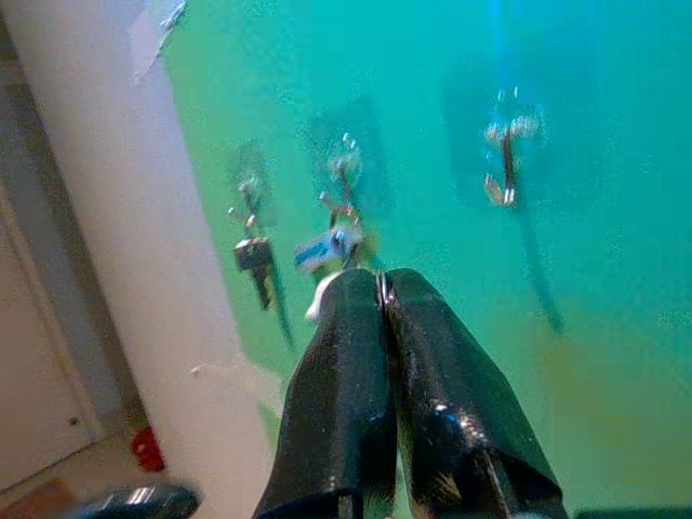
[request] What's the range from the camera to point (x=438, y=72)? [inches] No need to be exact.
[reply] Around 7 in.
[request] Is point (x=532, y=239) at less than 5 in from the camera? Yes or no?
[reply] No.
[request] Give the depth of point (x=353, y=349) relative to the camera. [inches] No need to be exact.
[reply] Around 3 in.
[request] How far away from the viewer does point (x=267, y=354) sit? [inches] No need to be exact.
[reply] Around 14 in.
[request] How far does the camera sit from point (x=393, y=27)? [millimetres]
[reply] Around 178 mm.
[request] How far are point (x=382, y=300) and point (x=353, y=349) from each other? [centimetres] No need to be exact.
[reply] Around 2 cm.
